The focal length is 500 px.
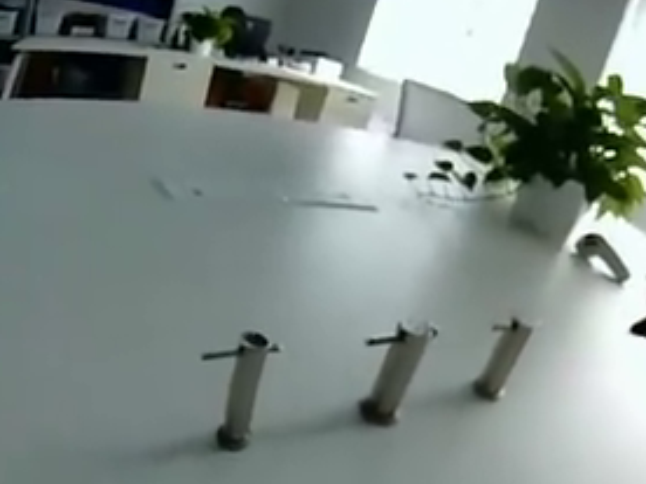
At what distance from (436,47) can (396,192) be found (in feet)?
10.469

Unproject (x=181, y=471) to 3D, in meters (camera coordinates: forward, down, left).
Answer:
(0.209, 0.106, 0.068)

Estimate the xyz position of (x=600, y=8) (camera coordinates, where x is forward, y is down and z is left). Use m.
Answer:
(2.295, -1.429, -1.527)

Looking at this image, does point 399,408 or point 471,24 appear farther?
point 471,24

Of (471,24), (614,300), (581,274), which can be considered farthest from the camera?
(471,24)

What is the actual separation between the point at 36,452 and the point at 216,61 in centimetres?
299.0

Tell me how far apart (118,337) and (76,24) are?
4.964 m

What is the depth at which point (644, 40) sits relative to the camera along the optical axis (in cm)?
214.4

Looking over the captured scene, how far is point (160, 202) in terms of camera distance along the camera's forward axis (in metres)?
0.508

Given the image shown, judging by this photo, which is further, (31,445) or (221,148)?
(221,148)

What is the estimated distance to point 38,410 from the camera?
0.215m

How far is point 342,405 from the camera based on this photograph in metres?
0.287

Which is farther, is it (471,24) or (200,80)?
(471,24)

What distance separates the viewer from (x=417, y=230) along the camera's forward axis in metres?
0.657

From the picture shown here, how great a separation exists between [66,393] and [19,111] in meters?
0.765

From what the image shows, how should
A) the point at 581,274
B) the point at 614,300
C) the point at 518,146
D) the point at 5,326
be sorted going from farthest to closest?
the point at 518,146, the point at 581,274, the point at 614,300, the point at 5,326

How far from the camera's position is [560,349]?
1.495ft

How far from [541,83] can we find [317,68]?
3.122 metres

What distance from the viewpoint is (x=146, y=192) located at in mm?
519

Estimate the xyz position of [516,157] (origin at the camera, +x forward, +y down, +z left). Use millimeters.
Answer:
(853, -165, -347)

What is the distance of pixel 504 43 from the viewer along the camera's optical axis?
10.006 ft

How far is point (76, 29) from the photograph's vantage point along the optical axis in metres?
4.106

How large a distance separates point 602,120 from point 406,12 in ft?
11.372
